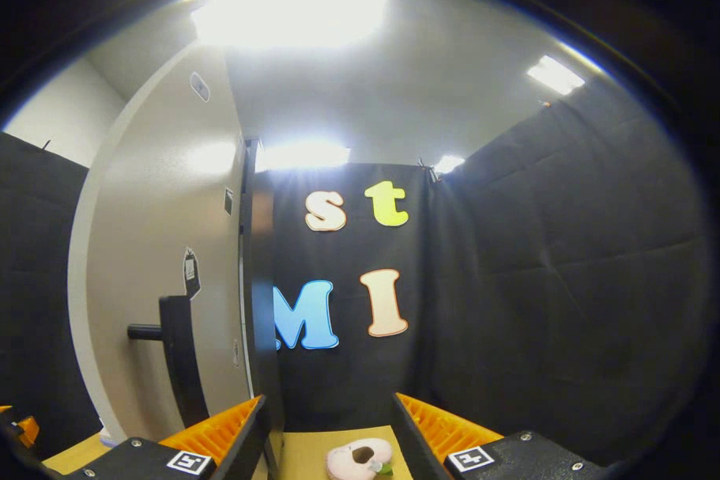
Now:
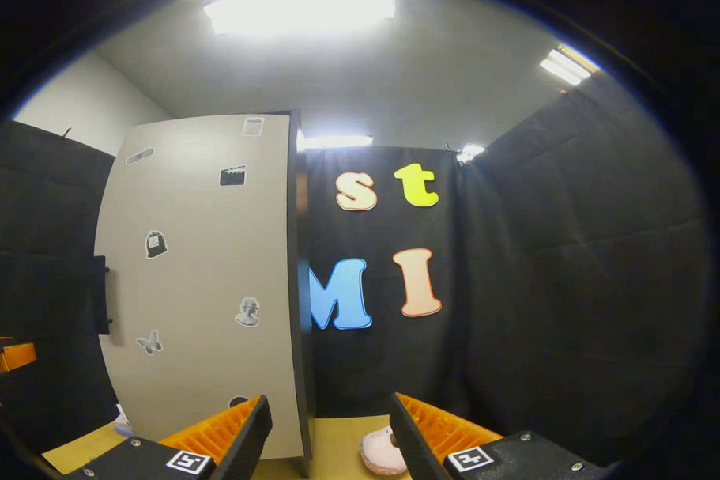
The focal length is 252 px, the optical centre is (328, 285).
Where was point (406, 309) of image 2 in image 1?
[373, 329]
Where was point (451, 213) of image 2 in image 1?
[421, 233]
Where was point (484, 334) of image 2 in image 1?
[450, 353]
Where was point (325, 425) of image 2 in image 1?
[293, 439]
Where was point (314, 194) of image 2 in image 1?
[283, 215]
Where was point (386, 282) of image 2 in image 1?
[352, 303]
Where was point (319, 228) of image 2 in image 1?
[287, 249]
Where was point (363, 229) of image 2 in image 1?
[331, 250]
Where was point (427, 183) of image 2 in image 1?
[397, 201]
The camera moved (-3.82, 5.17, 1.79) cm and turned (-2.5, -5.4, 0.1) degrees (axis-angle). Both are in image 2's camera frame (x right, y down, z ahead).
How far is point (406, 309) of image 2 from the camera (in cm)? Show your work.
Same point in image 1: (373, 329)
Lens distortion: small
With the camera's turn undone = (373, 329) rotated by (2.5, 5.4, -0.1) degrees = (398, 318)
Disparity in y = 318 - 309 = 9 px, too small to triangulate
Depth by eye ~ 93.8 cm
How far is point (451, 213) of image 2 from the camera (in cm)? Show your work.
Same point in image 1: (421, 233)
Lens distortion: too large to triangulate
Depth by eye ~ 101.8 cm
